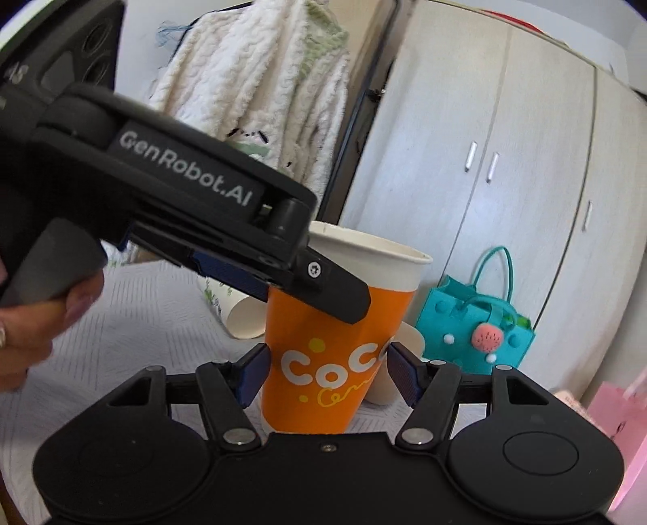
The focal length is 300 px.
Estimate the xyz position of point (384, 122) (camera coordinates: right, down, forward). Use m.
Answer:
(0.179, -0.485, 0.813)

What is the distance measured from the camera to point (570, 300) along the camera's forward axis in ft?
2.296

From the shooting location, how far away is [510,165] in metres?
0.712

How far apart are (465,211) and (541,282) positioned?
320mm

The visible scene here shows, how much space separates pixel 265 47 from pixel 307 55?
175 millimetres

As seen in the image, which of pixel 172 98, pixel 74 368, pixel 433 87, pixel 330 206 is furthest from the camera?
pixel 330 206

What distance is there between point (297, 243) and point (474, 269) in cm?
84.9

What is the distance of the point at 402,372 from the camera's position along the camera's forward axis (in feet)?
0.366

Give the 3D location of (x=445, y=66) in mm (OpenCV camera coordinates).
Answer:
(374, -674, 712)

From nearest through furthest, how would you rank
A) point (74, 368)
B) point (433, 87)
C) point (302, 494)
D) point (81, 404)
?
point (302, 494) → point (81, 404) → point (74, 368) → point (433, 87)

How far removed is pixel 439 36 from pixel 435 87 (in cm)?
21.7

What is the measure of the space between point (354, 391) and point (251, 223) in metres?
0.103

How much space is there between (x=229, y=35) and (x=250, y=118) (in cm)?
22.9

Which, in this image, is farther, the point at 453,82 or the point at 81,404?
the point at 453,82

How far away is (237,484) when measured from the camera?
4.3 centimetres

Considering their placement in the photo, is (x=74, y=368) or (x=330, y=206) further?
(x=330, y=206)

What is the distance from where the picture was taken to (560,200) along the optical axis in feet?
2.205

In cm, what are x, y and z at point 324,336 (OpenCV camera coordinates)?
(0.0, 2.4, 12.9)

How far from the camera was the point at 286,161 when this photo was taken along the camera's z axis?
2.412ft

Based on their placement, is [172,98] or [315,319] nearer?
[315,319]

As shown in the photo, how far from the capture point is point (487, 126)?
0.713m

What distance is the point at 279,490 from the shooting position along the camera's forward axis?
0.140 feet

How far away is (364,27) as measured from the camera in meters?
0.851
